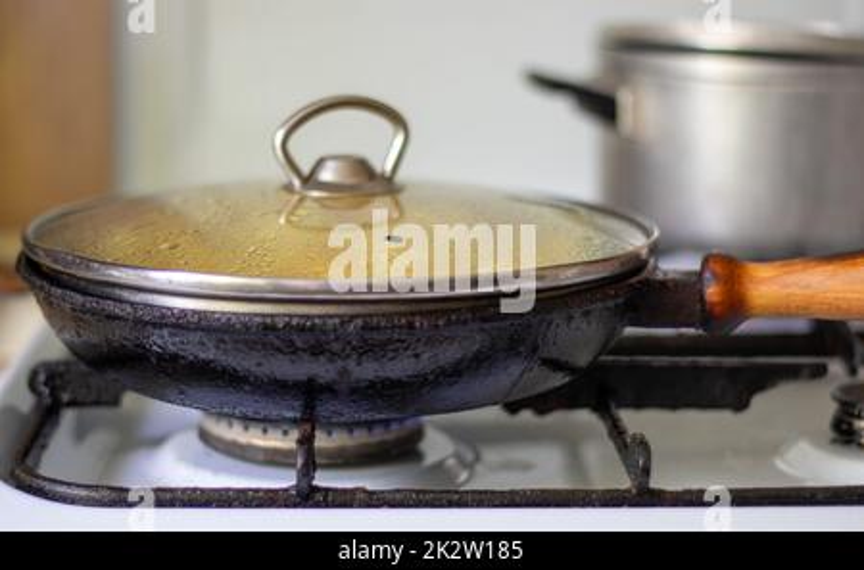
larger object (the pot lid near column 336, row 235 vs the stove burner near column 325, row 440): The pot lid.
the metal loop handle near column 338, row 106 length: 2 inches.
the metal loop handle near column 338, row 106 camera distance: 37 inches.
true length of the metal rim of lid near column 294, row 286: 9 inches.
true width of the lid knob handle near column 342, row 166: 2 inches.
